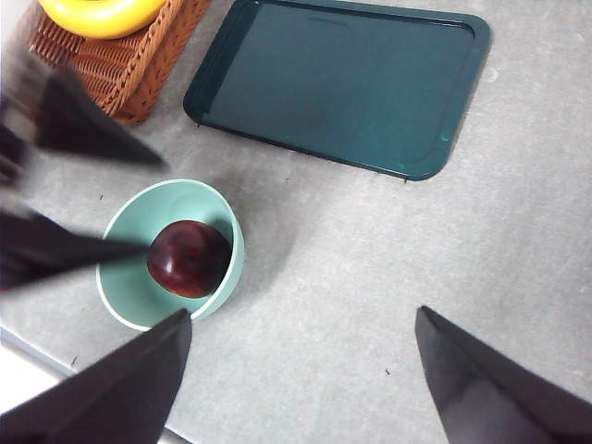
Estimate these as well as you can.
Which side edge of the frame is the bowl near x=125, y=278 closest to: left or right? Left.
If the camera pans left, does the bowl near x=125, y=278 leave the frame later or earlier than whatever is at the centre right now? Later.
